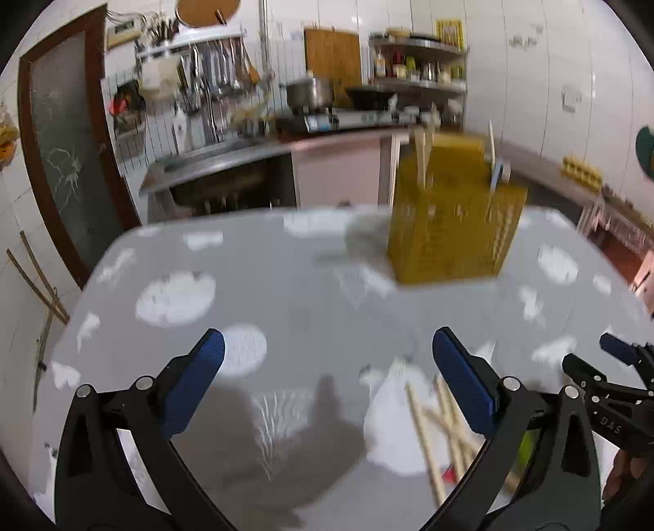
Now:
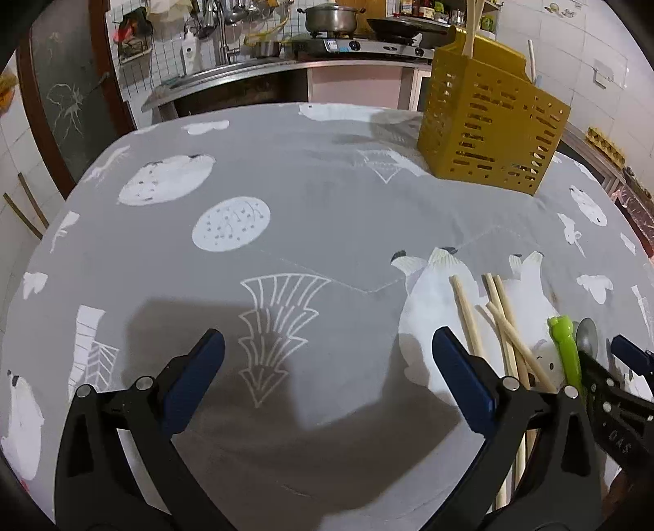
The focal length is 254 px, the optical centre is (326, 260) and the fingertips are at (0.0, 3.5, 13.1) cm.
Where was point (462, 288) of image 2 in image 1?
[414, 392]
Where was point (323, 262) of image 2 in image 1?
[308, 381]
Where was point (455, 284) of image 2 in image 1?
[409, 389]
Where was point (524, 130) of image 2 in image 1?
[480, 227]
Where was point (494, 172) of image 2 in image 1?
[455, 268]
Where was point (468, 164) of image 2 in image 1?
[430, 268]
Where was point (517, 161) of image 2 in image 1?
[477, 253]
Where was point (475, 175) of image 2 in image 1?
[437, 275]
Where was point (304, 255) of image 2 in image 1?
[294, 375]
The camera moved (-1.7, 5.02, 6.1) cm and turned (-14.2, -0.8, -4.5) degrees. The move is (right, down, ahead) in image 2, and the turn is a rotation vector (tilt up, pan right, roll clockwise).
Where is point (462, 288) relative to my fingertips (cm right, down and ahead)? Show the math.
Match in image 1: (414, 392)
Lens distortion: large, but it mostly cancels out here
With the camera's turn undone = (414, 392) rotated by (14.2, 0.8, 4.5) degrees = (402, 326)
Parallax in x = 402 - 462 = -60 px
Pixels from centre = 402 - 326 = 76 px
Depth = (focal length · move right - pixels from centre · move ahead) / parallax = (254 · (-1.7) - 76 · 6.1) / (-60) = (-431.8 - 463.6) / (-60) = -895.4 / (-60) = 14.9 cm
Right of the camera ≈ 9.0 cm
Down from the camera ≈ 1.9 cm
Offset = (right, down, depth) - fingertips = (9.0, 1.9, 14.9) - (0.0, 3.5, 13.1) = (9.0, -1.6, 1.8) cm
Is that point where the fingertips would close? no
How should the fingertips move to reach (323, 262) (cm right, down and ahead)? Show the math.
Match in image 1: (308, 381)
Lens distortion: too large to triangulate
Estimated depth ≈ 16.1 cm
Right of the camera = (x - centre x) · depth / focal length = (323 - 326) · 16.1 / 254 = -0.2 cm
Down from the camera = (y - centre y) · depth / focal length = (262 - 260) · 16.1 / 254 = 0.1 cm
Offset = (right, down, depth) - fingertips = (-0.2, 0.1, 16.1) - (0.0, 3.5, 13.1) = (-0.2, -3.4, 3.0) cm
Is that point where the fingertips would close? no
